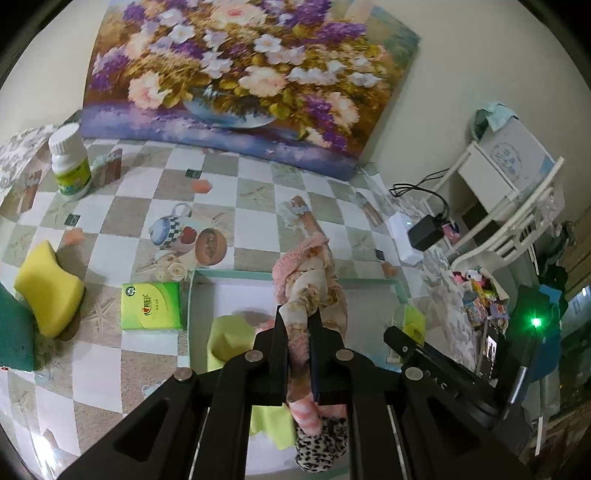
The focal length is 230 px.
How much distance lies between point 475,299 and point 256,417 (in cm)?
54.8

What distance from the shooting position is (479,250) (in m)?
0.432

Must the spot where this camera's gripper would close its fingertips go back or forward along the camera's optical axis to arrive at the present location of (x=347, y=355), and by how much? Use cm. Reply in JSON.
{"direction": "back", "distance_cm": 5.4}

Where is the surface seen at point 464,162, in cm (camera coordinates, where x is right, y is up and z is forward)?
(52.1, 27.8, 50.8)

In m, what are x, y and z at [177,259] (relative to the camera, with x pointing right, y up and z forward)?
(-0.137, -0.007, 0.240)

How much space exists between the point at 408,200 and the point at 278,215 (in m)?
0.455

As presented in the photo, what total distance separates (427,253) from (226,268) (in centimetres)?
46.1

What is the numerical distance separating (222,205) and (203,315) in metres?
0.161

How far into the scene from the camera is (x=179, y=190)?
29.1 cm

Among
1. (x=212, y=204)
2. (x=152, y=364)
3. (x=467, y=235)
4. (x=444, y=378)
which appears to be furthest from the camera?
(x=467, y=235)

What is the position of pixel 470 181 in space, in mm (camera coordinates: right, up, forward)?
(521, 212, 495)

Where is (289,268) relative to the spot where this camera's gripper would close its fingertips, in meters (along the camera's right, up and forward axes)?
(-0.003, 0.026, 0.001)

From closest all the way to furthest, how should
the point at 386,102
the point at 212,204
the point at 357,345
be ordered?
the point at 357,345 → the point at 212,204 → the point at 386,102

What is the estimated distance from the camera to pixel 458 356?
34.5cm

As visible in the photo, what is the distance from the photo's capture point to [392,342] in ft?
0.619

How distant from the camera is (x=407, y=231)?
0.427 meters

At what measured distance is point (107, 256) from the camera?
0.656ft

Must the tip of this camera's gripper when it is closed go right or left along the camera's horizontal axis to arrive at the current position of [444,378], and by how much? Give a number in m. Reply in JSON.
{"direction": "right", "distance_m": 0.098}

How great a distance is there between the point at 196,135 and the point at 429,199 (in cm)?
72.7

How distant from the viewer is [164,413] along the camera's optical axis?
49 mm

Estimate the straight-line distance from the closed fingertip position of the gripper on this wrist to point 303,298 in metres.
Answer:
0.021

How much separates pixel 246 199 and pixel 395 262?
0.293 metres

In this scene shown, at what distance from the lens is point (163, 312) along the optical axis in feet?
0.596

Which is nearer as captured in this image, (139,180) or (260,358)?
(260,358)

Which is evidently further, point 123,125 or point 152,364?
point 123,125

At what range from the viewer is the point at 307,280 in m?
0.122

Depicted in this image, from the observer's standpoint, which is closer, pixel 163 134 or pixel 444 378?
pixel 444 378
